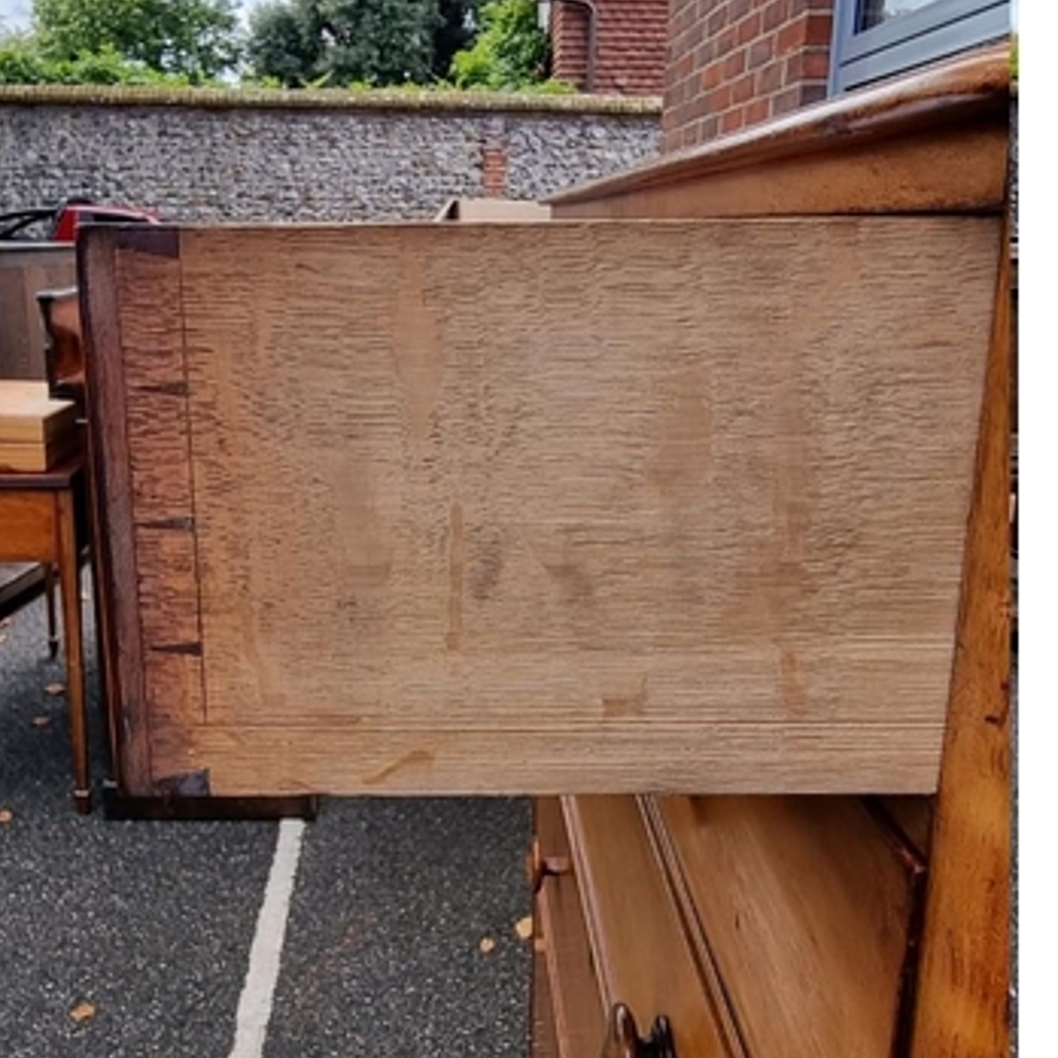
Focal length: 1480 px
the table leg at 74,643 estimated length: 0.69 m
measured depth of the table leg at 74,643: 3.22 m
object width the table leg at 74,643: 0.03 m
